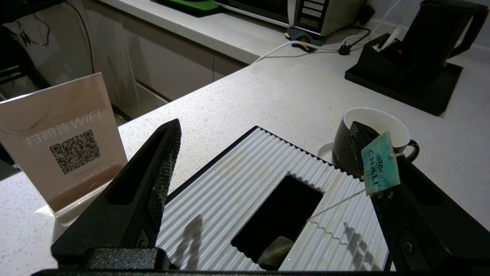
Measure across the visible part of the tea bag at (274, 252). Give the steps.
Physical size ≈ 1.2 cm
Opposite edges: (266, 247), (284, 258)
Size in pixels = √((284 − 266)² + (258 − 247)²) = 21 px
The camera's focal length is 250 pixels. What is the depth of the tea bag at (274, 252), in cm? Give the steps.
Distance from the camera = focal length × physical size ÷ size in pixels = 250 × 1.2 ÷ 21 = 14.3 cm
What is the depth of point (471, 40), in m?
0.70
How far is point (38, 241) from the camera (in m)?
0.28
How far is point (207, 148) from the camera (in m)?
0.42
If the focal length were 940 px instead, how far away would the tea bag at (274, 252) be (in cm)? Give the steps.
Distance from the camera = focal length × physical size ÷ size in pixels = 940 × 1.2 ÷ 21 = 53.7 cm
